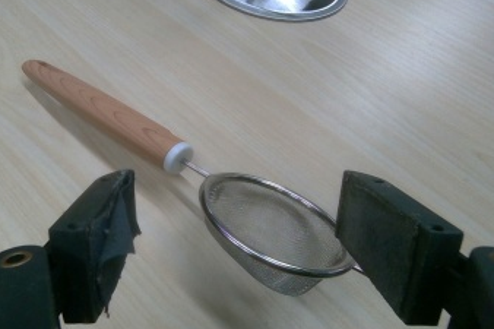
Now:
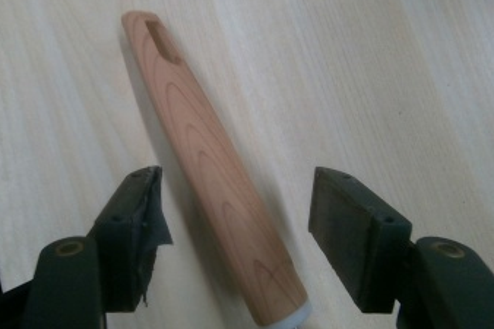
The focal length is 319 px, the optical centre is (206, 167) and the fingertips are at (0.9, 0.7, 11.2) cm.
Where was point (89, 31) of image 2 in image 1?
[1, 85]
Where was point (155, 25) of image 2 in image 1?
[46, 65]
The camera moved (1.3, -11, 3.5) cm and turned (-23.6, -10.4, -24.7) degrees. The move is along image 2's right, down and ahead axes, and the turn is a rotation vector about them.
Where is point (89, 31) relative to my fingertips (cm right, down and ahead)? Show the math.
Same point in image 1: (1, 85)
Lens distortion: small
Corrected for the turn = (1, 85) rotated by (23.6, 10.4, 24.7) degrees = (122, -151)
Parallax in y = -151 - 31 = -182 px
Pixels from centre = -151 - 167 = -318 px
Depth = (focal length · move down - pixels from centre · move ahead) / parallax = (319 · (-11) - (-318) · 3.5) / (-182) = (-3509 - (-1113)) / (-182) = -2396 / (-182) = 13.2 cm
Right of the camera = (x - centre x) · depth / focal length = (89 - 206) · 13.2 / 319 = -4.8 cm
Down from the camera = (y - centre y) · depth / focal length = (31 - 167) · 13.2 / 319 = -5.6 cm
From the fingertips = (right, down, depth) - fingertips = (-4.8, -5.6, 13.2) - (0.9, 0.7, 11.2) = (-5.7, -6.3, 2.0) cm
Is that point where the fingertips would close? no
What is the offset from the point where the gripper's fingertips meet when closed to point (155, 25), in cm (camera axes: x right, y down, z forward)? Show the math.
Same point in image 1: (46, 65)
Lens distortion: small
Corrected for the turn = (46, 65) rotated by (23.6, 10.4, 24.7) degrees = (176, -162)
Parallax in y = -162 - 25 = -187 px
Pixels from centre = -162 - 167 = -329 px
Depth = (focal length · move down - pixels from centre · move ahead) / parallax = (319 · (-11) - (-329) · 3.5) / (-187) = (-3509 - (-1151.5)) / (-187) = -2357.5 / (-187) = 12.6 cm
Right of the camera = (x - centre x) · depth / focal length = (155 - 206) · 12.6 / 319 = -2.0 cm
Down from the camera = (y - centre y) · depth / focal length = (25 - 167) · 12.6 / 319 = -5.6 cm
From the fingertips = (right, down, depth) - fingertips = (-2.0, -5.6, 12.6) - (0.9, 0.7, 11.2) = (-2.9, -6.3, 1.4) cm
Is that point where the fingertips would close? no
